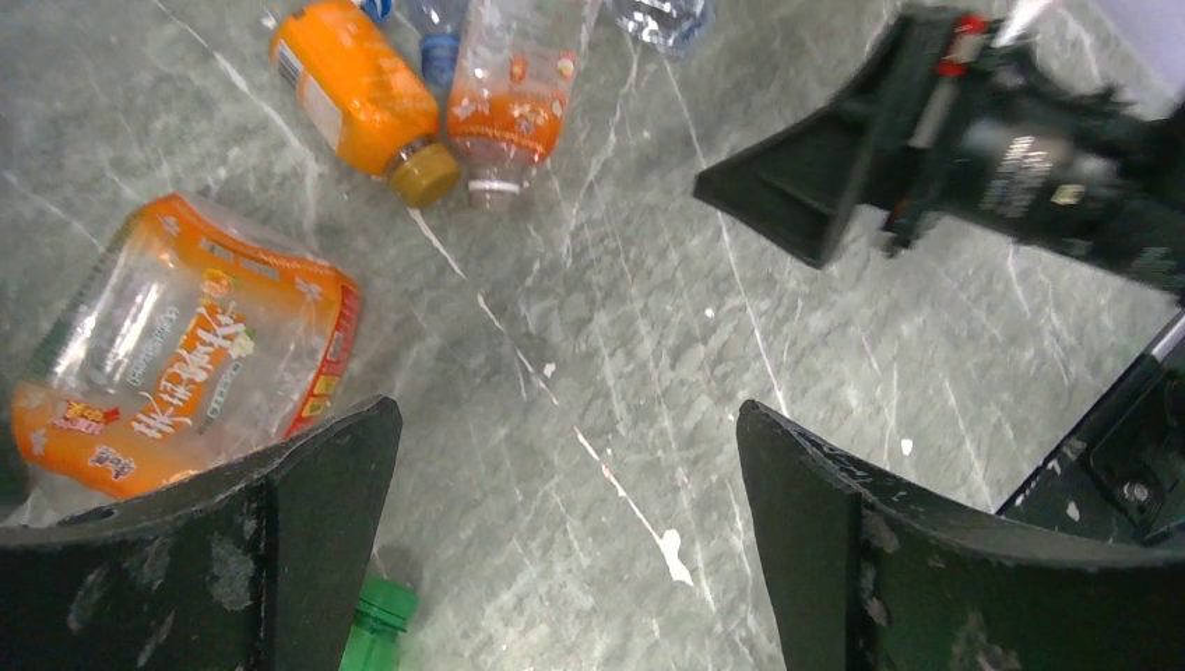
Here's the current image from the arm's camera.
The crushed orange bottle @ (368, 104) is offset from the green bottle @ (384, 611), in the camera's directions, by 2.0 cm to the left, 26.1 cm up and 3.3 cm forward.
Vertical direction of the green bottle @ (384, 611) from the cap @ (421, 181) in the frame: down
